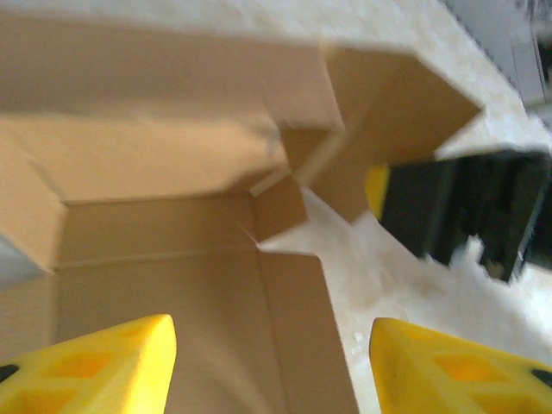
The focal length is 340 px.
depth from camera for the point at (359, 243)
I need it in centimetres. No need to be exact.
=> 30 cm
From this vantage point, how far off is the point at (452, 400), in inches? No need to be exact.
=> 2 in
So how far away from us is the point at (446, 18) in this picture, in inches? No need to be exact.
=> 21 in
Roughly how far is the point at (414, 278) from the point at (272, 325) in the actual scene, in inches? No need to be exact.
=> 5 in
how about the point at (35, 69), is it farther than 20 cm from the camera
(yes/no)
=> no
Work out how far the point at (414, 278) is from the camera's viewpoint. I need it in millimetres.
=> 302 mm
